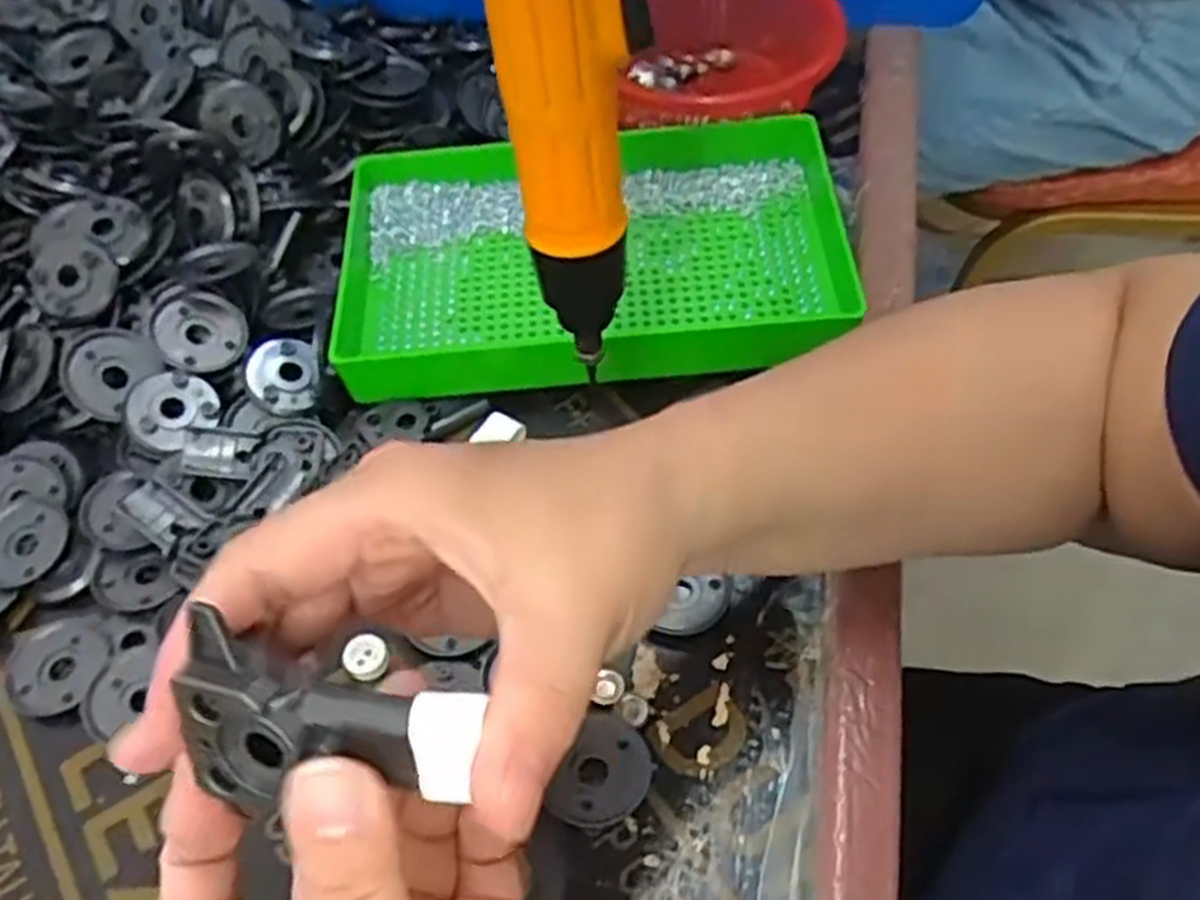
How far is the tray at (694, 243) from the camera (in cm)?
47.9
